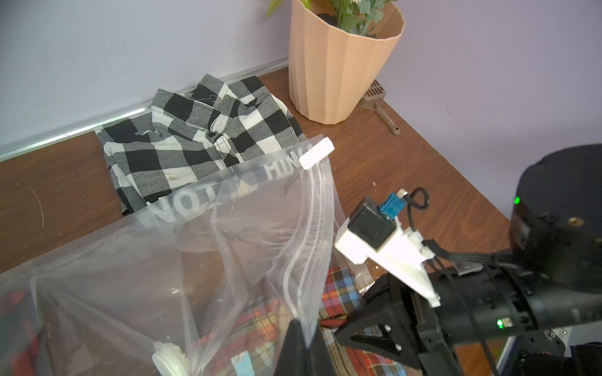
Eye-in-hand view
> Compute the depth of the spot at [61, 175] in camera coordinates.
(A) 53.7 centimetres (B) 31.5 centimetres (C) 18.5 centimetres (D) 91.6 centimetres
B
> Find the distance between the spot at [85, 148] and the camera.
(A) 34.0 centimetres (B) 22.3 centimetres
A
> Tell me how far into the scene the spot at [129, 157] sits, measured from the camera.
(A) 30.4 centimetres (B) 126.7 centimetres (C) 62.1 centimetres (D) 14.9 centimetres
A
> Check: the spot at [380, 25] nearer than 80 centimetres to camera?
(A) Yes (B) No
A
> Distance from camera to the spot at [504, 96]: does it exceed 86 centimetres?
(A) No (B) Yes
A
